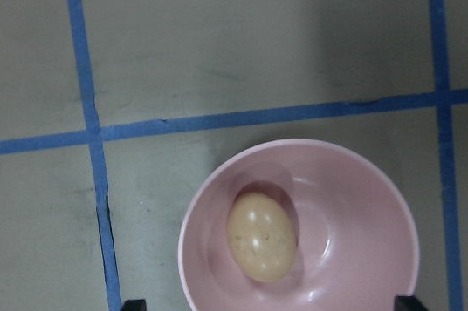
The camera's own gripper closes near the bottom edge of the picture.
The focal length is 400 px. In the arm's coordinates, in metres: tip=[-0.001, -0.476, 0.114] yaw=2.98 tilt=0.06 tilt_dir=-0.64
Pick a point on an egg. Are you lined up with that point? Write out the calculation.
Egg: at (261, 234)
Going straight down, the gripper lands at: (263, 247)
Error right in the picture ≈ -0.001 m
Error up in the picture ≈ 0.007 m
Picture right, in the arm's axes = (cos(yaw), sin(yaw)) = (cos(2.98), sin(2.98)) = (-0.987, 0.161)
Picture up, in the arm's axes = (-sin(yaw), cos(yaw)) = (-0.161, -0.987)
Move = error right × picture right + error up × picture up = -0.001 × (-0.987, 0.161) + 0.007 × (-0.161, -0.987) = (0.000, -0.007) m
Target = tip + move = (-0.001, -0.476) + (0.000, -0.007) = (-0.001, -0.483) m
Distance to move = √(0.000² + (-0.007)²) = 0.007 m
Lined up (within 0.02 m)? 0.007 < 0.02, so yes
